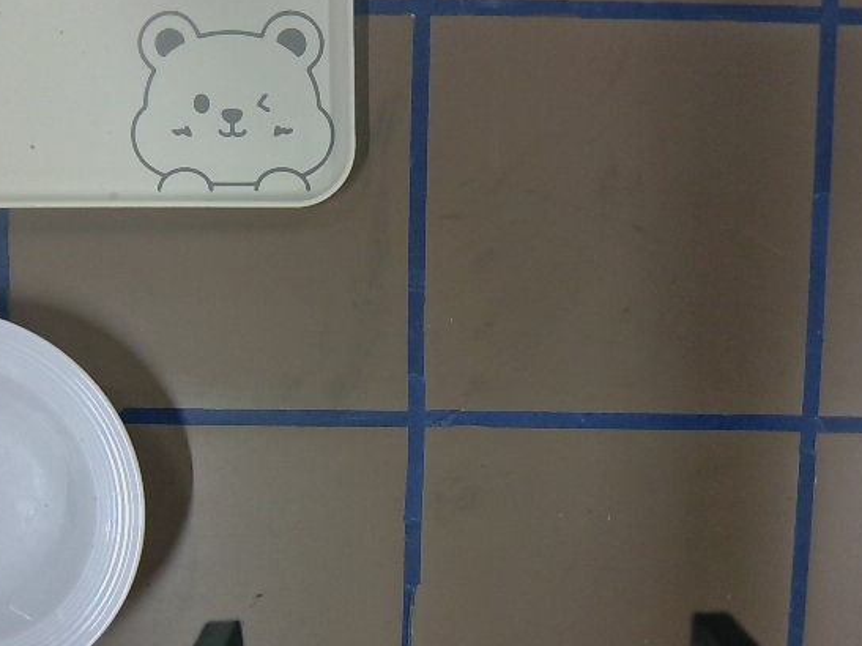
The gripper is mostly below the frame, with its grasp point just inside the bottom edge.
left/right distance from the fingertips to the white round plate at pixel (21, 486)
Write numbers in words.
Two hundred thirty-nine millimetres left
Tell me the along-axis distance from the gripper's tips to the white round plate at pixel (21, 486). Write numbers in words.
Two hundred sixty-four millimetres
